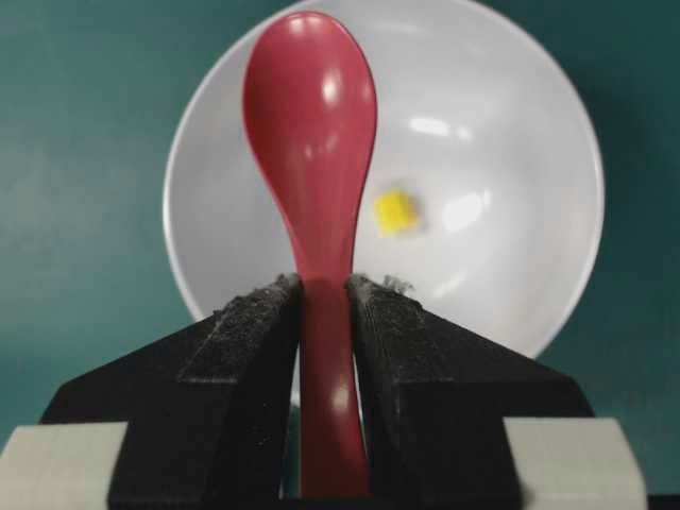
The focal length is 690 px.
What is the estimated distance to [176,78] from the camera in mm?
349

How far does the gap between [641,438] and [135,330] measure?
240 millimetres

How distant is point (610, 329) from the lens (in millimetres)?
305

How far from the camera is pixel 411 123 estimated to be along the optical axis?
0.31 meters

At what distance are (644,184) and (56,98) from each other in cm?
29.3

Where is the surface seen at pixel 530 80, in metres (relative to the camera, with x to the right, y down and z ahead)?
(0.075, -0.071, 0.265)

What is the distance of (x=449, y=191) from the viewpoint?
0.31 metres

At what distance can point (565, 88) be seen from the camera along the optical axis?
10.05 inches

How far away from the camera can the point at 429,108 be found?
0.998 ft

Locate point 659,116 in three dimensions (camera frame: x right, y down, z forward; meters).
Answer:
(0.145, -0.067, 0.310)

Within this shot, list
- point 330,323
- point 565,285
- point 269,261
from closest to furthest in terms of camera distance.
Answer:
point 330,323, point 565,285, point 269,261

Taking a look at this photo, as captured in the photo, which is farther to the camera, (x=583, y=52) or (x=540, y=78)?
(x=583, y=52)

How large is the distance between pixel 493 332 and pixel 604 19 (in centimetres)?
15.8

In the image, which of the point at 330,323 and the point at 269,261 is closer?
the point at 330,323

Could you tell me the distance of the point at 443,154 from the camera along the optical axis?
1.016ft

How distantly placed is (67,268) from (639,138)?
28.3cm

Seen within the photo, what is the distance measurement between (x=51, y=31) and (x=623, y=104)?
0.951ft

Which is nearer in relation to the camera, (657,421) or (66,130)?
(657,421)

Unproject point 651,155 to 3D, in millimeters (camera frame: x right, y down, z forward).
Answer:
(141, -49, 309)

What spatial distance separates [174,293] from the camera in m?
0.34

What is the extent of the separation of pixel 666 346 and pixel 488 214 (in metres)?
0.10

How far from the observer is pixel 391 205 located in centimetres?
30.6

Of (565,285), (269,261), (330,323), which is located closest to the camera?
(330,323)
